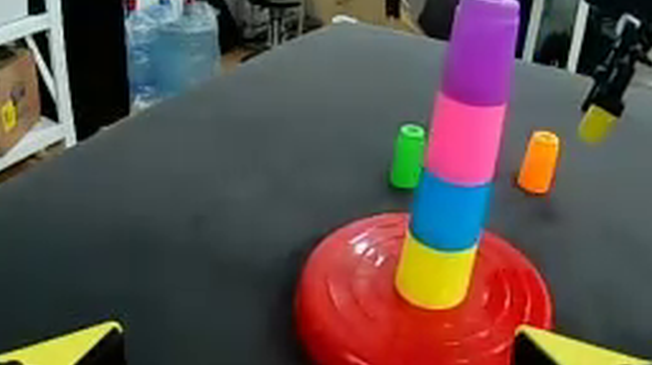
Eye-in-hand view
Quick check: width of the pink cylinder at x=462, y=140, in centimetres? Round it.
I'd put it at 4 centimetres.

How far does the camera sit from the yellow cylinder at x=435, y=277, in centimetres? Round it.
The yellow cylinder at x=435, y=277 sits about 31 centimetres away.

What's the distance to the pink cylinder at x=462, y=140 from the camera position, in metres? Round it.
About 0.27 metres.

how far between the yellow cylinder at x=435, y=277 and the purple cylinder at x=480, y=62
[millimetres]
Straight line: 134 millimetres.

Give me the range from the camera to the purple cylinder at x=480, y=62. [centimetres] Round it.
The camera is 25 centimetres from the purple cylinder at x=480, y=62.

